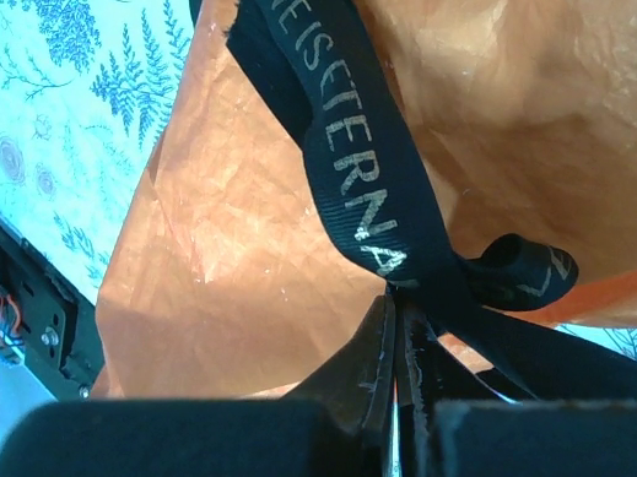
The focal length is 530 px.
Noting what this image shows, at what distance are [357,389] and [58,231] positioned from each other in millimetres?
372

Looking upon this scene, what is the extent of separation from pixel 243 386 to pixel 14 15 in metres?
0.297

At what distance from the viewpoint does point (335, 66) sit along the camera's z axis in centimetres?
14.3

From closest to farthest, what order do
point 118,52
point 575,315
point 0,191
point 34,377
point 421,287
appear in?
1. point 421,287
2. point 575,315
3. point 118,52
4. point 0,191
5. point 34,377

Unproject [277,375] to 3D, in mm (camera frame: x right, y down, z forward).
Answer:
(-13, 48, 191)

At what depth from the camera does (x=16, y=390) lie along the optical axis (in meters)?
0.520

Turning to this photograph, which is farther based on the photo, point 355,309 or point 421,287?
point 355,309

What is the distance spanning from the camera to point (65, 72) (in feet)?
1.130

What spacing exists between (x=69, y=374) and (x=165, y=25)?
29.2cm

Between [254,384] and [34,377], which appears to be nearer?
[254,384]

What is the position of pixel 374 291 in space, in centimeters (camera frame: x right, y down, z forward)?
(1.8, 1.6, 16.5)

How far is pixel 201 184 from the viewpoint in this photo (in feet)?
0.663

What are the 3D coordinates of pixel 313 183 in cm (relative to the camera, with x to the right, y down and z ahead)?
(-0.1, -1.5, 14.3)

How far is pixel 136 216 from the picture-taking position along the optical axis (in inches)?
9.18

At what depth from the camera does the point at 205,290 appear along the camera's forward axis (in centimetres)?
21.2

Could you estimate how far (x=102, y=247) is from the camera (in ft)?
1.224

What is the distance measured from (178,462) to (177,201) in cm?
18.7

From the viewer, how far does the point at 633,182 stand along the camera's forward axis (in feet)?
0.427

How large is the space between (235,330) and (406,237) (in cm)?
9.8

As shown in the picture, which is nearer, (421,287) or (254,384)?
(421,287)

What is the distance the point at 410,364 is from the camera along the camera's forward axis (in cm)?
9.2

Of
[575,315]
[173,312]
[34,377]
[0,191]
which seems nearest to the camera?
[575,315]

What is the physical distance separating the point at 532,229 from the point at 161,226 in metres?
0.143
